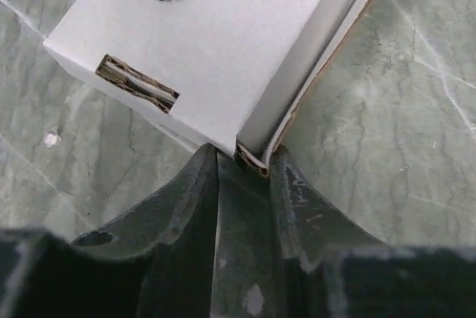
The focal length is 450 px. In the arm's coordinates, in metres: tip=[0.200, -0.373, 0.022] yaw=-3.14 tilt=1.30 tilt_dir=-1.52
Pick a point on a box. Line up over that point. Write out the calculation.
Box: at (209, 58)
Where the gripper would land: (246, 151)
Gap right in the image ≈ -0.008 m
Gap up in the image ≈ 0.023 m
Image right, in the arm's axes = (cos(yaw), sin(yaw)) = (cos(-3.14), sin(-3.14)) = (-1.000, -0.002)
Image up, in the arm's axes = (-sin(yaw), cos(yaw)) = (0.002, -1.000)
Move = gap right · image right + gap up · image up = -0.008 · (-1.000, -0.002) + 0.023 · (0.002, -1.000) = (0.008, -0.023) m
New position = tip + move = (0.200, -0.373) + (0.008, -0.023) = (0.208, -0.396) m
Distance to move = √(0.008² + (-0.023)²) = 0.024 m
Lined up already (within 0.02 m)? 0.024 ≥ 0.02, so no
